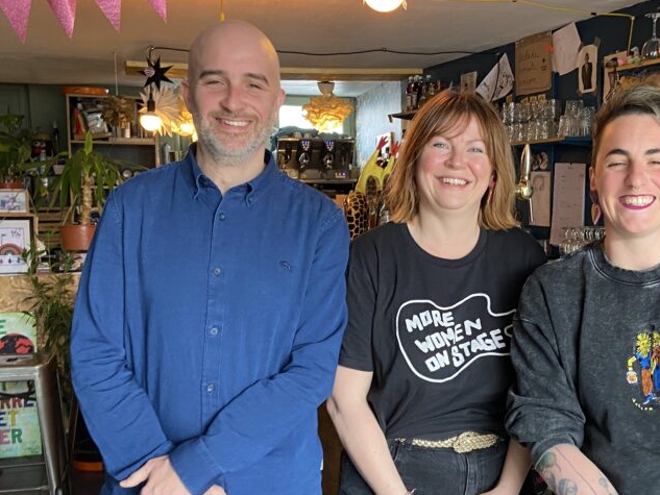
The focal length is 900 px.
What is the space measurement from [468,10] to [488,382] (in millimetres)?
3720

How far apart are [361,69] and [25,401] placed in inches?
153

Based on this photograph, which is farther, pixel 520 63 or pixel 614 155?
pixel 520 63

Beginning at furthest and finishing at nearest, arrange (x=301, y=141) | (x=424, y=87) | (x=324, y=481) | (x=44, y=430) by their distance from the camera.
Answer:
(x=301, y=141) → (x=424, y=87) → (x=44, y=430) → (x=324, y=481)

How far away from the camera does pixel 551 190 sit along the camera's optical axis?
18.4 ft

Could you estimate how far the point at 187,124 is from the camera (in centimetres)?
692

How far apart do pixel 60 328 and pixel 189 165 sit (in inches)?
124

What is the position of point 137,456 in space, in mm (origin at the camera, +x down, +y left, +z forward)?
(369, 336, 1625)

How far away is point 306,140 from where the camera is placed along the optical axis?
9750 mm

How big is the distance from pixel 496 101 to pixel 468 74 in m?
0.51

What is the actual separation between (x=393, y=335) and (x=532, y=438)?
1.16 ft

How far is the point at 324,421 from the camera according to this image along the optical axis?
250 cm

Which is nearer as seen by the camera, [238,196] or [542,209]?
[238,196]

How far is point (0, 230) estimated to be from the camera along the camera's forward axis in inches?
217

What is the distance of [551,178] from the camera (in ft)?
18.4

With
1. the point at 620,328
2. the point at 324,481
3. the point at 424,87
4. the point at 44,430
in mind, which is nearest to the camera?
the point at 620,328

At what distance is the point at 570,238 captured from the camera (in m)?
4.53

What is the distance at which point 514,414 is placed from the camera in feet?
5.24

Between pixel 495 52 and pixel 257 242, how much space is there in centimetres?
505

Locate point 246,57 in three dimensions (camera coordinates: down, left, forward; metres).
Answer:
(-0.35, 0.15, 1.72)

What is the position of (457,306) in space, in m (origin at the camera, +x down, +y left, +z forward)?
(0.12, -0.25, 1.78)

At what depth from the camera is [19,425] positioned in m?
5.40
